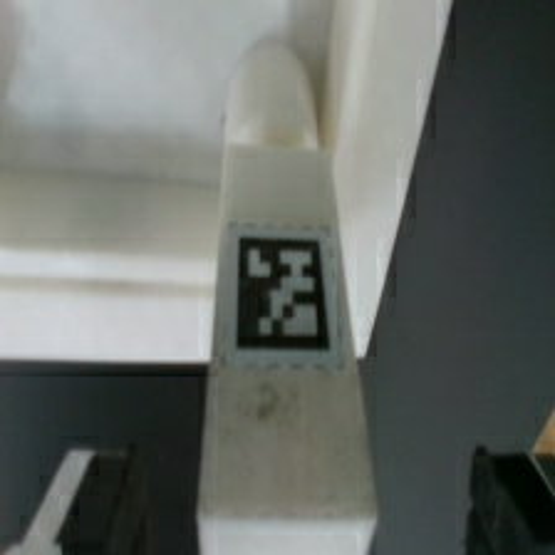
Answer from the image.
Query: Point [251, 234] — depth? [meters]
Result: ~0.099 m
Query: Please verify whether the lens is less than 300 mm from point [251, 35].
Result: Yes
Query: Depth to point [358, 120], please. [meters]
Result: ~0.123 m
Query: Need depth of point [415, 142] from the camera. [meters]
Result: ~0.128 m
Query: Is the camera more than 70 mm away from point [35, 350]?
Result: Yes
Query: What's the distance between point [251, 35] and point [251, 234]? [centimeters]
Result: ~5.8 cm
